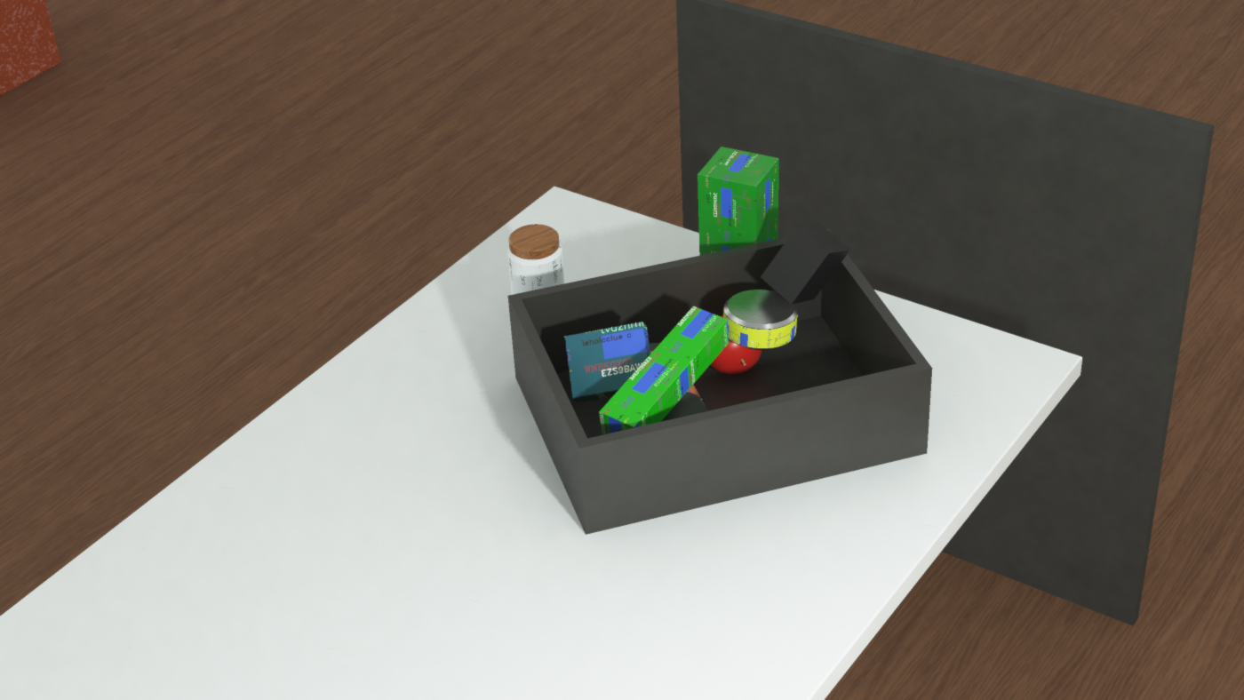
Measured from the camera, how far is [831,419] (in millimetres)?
2113

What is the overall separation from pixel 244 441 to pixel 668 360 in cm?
51.0

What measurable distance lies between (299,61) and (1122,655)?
98.90 inches

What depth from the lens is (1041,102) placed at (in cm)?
256.5

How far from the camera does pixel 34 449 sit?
11.231 ft

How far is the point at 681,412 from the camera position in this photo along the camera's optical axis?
2.165 metres

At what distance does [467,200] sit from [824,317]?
1.758 meters

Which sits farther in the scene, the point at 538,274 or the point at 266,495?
the point at 538,274

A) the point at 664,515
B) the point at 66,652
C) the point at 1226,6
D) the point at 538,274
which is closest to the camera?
the point at 66,652

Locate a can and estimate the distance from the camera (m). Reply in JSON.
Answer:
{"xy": [760, 320], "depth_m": 2.216}

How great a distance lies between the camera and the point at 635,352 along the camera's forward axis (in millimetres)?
2189

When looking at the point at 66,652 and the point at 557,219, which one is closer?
the point at 66,652

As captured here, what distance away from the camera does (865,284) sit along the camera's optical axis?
2248 mm

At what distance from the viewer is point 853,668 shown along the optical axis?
290.9 cm

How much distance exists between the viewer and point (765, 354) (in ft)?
7.690

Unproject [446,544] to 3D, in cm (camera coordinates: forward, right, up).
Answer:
(209.7, -18.9, -21.0)

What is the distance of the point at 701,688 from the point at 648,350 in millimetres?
444

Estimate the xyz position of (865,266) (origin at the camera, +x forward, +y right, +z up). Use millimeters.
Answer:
(2888, 362, 123)
